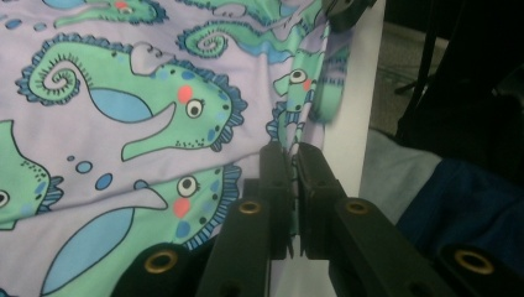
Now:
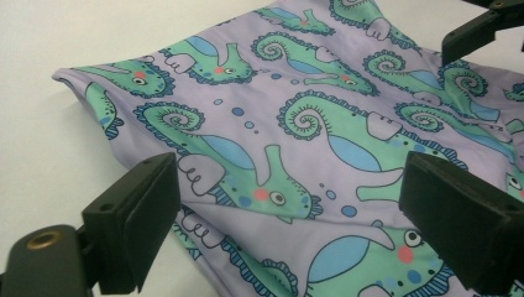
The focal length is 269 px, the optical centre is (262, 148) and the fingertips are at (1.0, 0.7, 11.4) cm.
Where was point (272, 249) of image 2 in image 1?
out of view
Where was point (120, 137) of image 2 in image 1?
out of view
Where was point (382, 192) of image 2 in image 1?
[155, 141]
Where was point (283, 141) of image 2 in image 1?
[22, 113]
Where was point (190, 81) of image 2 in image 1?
out of view
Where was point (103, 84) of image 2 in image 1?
out of view
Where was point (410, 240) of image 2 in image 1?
[185, 189]
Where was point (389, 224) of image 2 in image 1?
[156, 179]
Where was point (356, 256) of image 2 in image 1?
[117, 234]
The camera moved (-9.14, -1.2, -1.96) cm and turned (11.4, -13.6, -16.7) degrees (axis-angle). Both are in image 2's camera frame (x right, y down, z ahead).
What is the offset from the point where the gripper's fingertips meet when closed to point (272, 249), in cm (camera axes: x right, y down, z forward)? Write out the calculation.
Match in image 1: out of view, so can't triangulate
Estimated depth ≈ 12.8 cm
Right of the camera = (x - centre x) × depth / focal length = (272 - 262) × 12.8 / 269 = 0.5 cm
Down from the camera = (y - centre y) × depth / focal length = (249 - 148) × 12.8 / 269 = 4.8 cm
From the fingertips = (right, down, depth) - fingertips = (0.5, 4.8, 12.8) - (1.0, 0.7, 11.4) = (-0.5, 4.1, 1.4) cm
Between the fingers? no
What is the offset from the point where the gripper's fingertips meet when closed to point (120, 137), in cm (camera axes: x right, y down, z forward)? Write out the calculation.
Match in image 1: out of view, so can't triangulate
Estimated depth ≈ 12.7 cm
Right of the camera = (x - centre x) × depth / focal length = (120 - 262) × 12.7 / 269 = -6.7 cm
Down from the camera = (y - centre y) × depth / focal length = (137 - 148) × 12.7 / 269 = -0.5 cm
From the fingertips = (right, down, depth) - fingertips = (-6.7, -0.5, 12.7) - (1.0, 0.7, 11.4) = (-7.7, -1.2, 1.3) cm
Between the fingers? no
